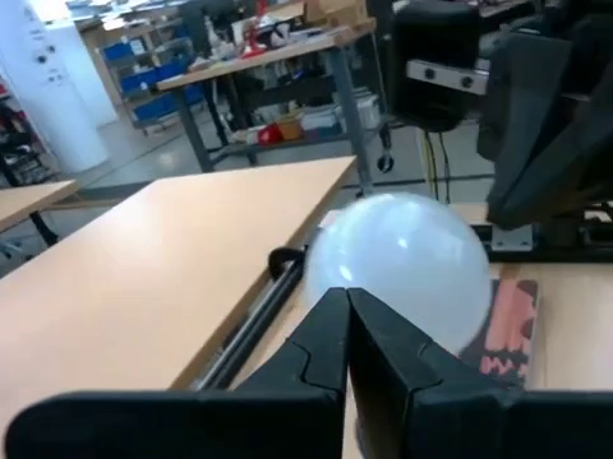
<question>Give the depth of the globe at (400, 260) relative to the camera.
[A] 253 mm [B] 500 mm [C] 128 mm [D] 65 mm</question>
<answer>[C]</answer>
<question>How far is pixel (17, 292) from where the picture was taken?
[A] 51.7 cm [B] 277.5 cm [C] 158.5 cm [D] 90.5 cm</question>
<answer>[D]</answer>
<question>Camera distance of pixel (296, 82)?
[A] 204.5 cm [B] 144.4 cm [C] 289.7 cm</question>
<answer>[C]</answer>
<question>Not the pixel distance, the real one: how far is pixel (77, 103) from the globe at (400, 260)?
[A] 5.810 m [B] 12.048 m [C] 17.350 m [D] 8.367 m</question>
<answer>[A]</answer>
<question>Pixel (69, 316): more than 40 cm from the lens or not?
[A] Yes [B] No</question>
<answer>[A]</answer>
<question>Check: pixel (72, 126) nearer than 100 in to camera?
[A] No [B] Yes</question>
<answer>[A]</answer>
